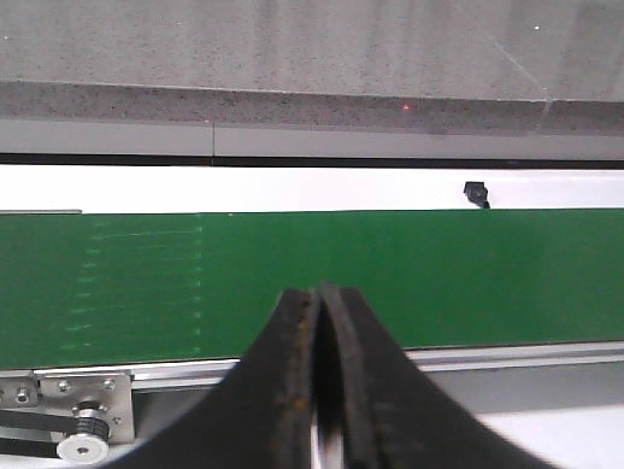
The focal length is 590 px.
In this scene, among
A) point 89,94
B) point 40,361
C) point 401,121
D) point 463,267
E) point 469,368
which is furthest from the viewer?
point 401,121

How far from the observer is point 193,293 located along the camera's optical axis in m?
0.412

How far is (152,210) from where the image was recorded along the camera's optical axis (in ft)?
1.936

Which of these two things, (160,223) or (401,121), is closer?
(160,223)

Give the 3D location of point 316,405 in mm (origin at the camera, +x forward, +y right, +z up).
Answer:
(98, 1, -27)

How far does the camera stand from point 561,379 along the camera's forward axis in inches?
18.22

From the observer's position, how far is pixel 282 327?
0.328 ft

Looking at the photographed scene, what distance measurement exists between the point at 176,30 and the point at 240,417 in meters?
0.729

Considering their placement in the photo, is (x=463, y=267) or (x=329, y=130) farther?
(x=329, y=130)

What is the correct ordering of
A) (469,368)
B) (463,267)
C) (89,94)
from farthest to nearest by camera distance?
1. (89,94)
2. (463,267)
3. (469,368)

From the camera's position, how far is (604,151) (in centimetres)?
72.3

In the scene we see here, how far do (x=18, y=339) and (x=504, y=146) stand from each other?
0.552 m

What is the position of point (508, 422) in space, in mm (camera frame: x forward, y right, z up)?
(433, 140, -133)

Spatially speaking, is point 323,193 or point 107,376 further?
point 323,193

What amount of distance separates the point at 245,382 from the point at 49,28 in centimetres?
73.1

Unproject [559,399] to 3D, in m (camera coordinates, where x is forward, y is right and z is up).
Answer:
(0.449, 0.183, -0.122)

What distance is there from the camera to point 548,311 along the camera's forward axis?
421mm

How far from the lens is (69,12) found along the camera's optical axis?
740 millimetres

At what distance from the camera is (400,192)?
0.649 meters

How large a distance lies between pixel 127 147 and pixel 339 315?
1.932 ft

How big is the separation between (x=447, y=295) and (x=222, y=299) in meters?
0.160

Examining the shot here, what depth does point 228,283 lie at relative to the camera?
0.422m

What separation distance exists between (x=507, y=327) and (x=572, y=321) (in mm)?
48
